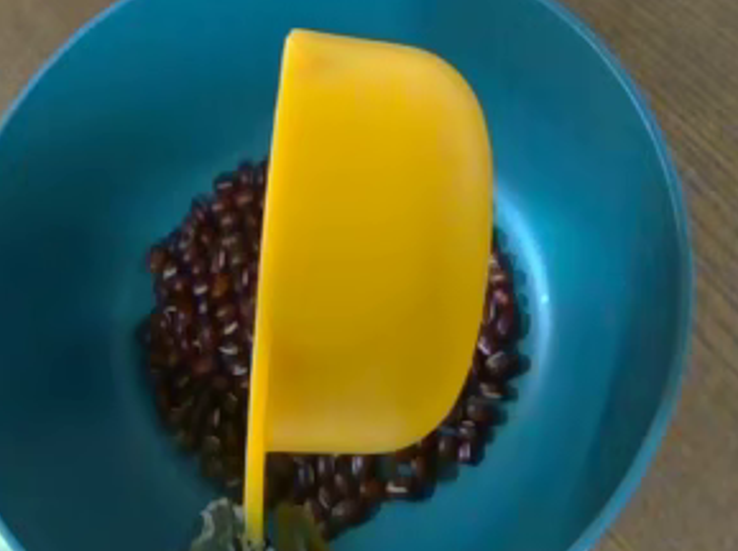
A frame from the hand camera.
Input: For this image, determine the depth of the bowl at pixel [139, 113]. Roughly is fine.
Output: 24 cm or so.
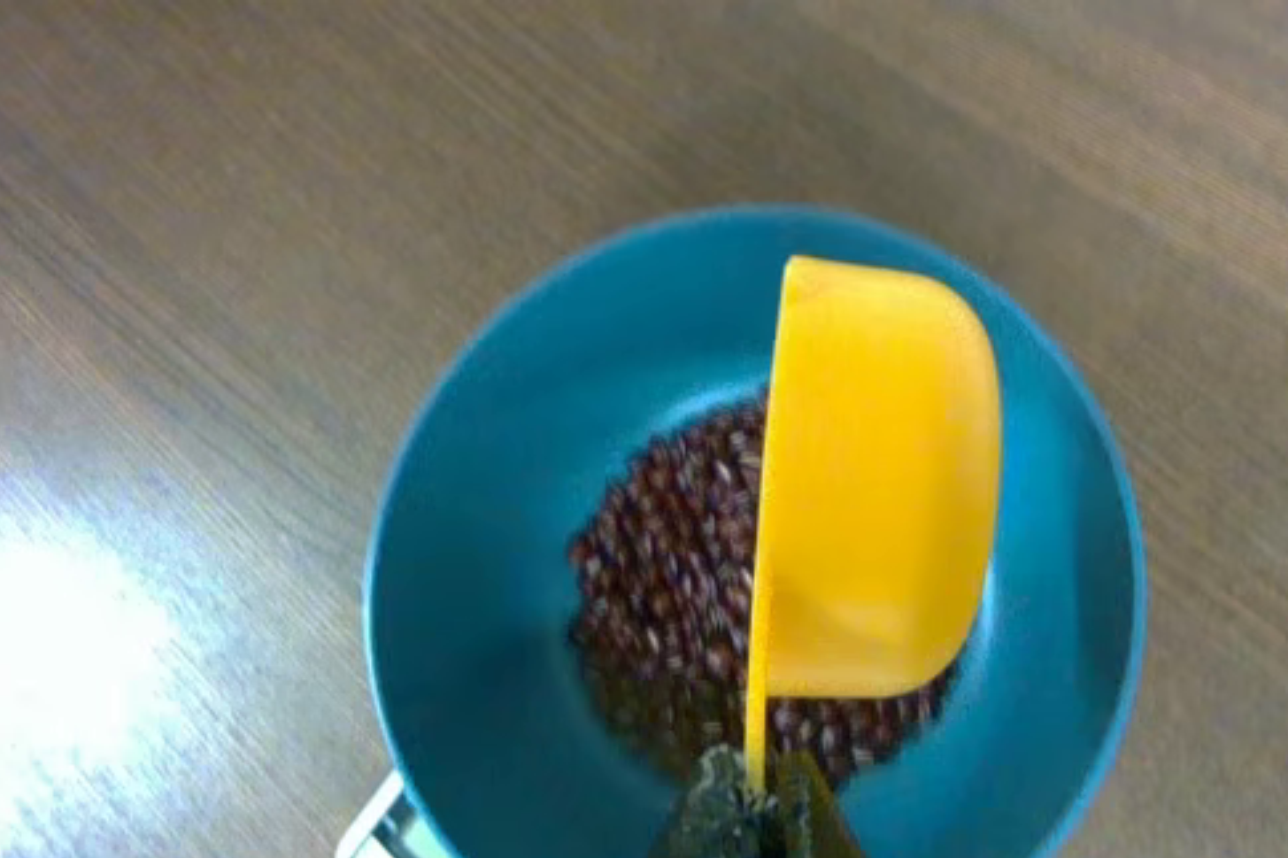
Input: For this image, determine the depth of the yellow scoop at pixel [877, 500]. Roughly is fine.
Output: 10 cm or so.
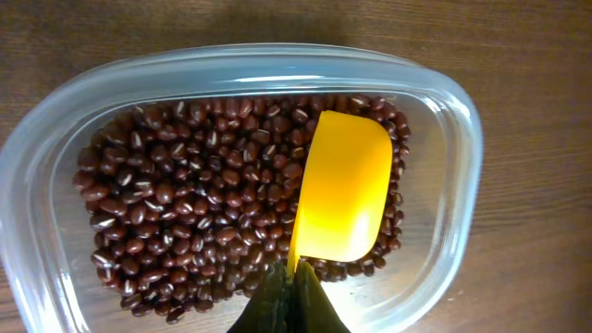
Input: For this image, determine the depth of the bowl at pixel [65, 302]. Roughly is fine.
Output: 9 cm or so.
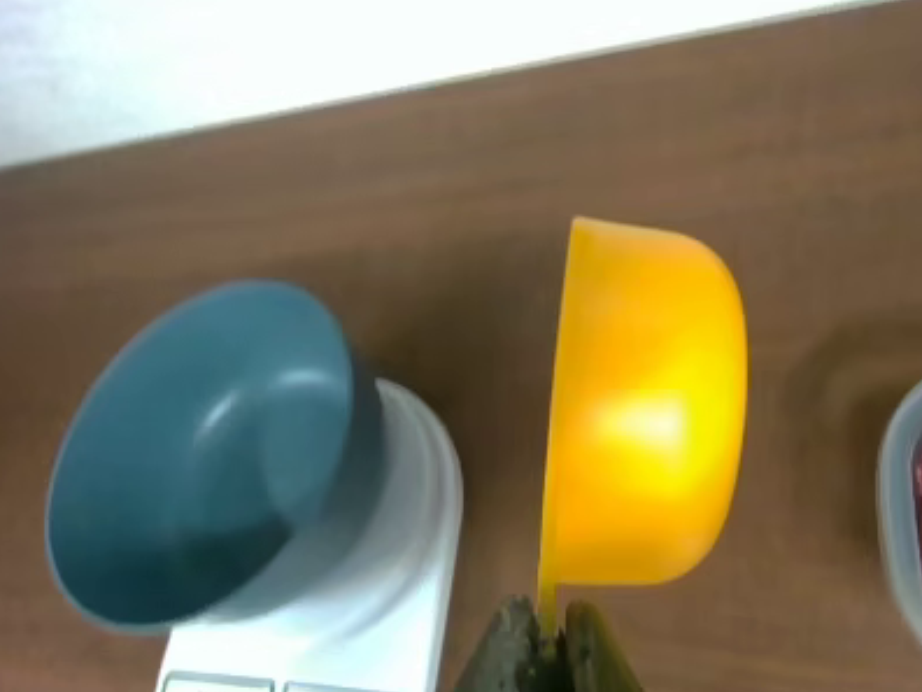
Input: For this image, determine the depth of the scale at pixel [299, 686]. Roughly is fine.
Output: 36 cm or so.
